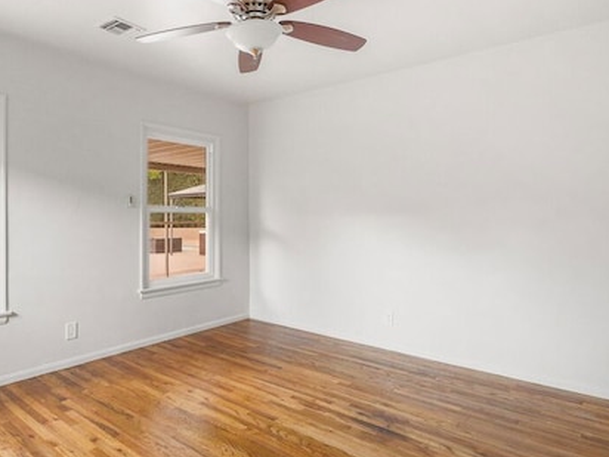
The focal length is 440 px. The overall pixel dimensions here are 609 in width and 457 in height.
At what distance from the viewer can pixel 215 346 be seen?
4.17 m

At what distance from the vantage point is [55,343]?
3394mm

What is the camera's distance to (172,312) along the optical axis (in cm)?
438

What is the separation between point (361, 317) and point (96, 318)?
248 cm

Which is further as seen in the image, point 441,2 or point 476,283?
point 476,283

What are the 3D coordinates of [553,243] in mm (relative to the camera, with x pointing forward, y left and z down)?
(3473, -1817, 104)

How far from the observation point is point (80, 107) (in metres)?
3.52

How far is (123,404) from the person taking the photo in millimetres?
2856

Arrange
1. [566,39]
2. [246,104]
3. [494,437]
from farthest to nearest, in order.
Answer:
1. [246,104]
2. [566,39]
3. [494,437]

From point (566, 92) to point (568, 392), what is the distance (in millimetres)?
2155

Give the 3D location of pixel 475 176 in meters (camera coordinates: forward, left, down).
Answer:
(3.78, -1.38, -0.43)

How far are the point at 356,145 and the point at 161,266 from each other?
2331mm

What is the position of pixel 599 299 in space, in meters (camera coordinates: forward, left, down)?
(3.33, -2.04, 0.49)

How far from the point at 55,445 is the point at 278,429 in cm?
125

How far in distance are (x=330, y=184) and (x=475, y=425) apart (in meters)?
2.55

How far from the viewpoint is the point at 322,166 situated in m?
4.65

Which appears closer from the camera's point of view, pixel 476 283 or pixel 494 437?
pixel 494 437

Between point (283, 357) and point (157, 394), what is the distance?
123cm

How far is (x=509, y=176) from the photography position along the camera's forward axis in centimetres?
362

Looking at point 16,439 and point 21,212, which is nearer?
point 16,439

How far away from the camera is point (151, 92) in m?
4.10

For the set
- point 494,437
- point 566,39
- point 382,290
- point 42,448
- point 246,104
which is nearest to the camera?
point 42,448

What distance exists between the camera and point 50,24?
9.47 ft
